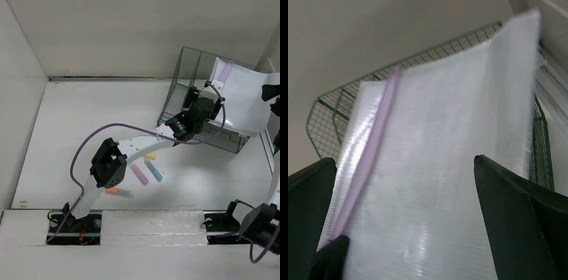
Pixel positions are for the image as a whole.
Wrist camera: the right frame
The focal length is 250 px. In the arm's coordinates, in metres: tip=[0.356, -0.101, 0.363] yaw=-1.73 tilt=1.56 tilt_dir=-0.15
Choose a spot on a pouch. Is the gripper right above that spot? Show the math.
Pouch: pixel (443, 165)
Spot straight below the gripper: (483, 214)
Gap right in the picture ~ -0.034 m
Gap up in the picture ~ 0.060 m
Picture right, in the arm's axes = (cos(yaw), sin(yaw)) = (cos(-1.73), sin(-1.73)) = (-0.159, -0.987)
Picture up, in the arm's axes = (-sin(yaw), cos(yaw)) = (0.987, -0.159)
Move = gap right * picture right + gap up * picture up = -0.034 * (-0.159, -0.987) + 0.060 * (0.987, -0.159) = (0.065, 0.024) m
New position = tip + move = (0.356, -0.101) + (0.065, 0.024) = (0.421, -0.077) m
Distance to move = sqrt(0.065**2 + 0.024**2) = 0.069 m
Lined up (within 0.02 m)? 0.069 >= 0.02, so no
